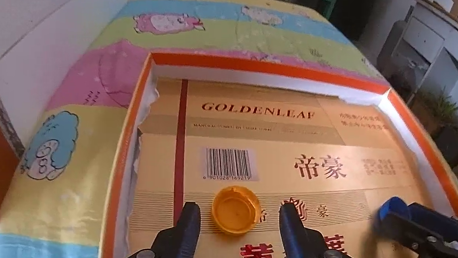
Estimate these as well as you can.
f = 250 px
To grasp the orange bottle cap located at (235, 210), what opening width is needed? Answer: about 3.0 centimetres
Which one's further back, the shallow orange-rimmed tray located at (266, 68) or the cartoon-print cloth located at (206, 20)? Answer: the cartoon-print cloth
Tell me the distance from the viewpoint to the blue cap located at (391, 208). Answer: about 16.9 centimetres
